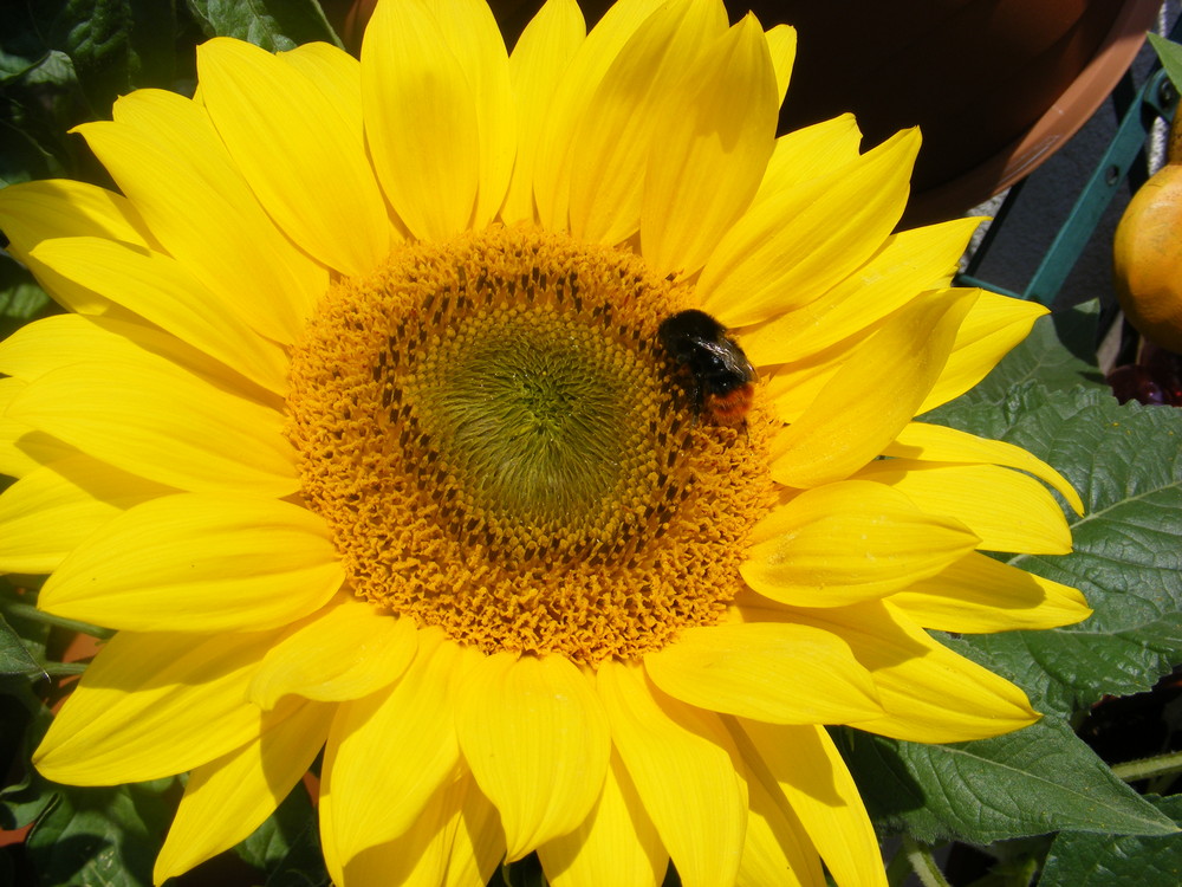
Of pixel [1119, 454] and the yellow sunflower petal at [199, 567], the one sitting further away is pixel [1119, 454].
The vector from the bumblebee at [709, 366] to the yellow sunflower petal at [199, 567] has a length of 3 inches.
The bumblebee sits 10 inches from the camera.
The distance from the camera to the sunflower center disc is 11 inches.
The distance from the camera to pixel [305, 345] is 10 inches.
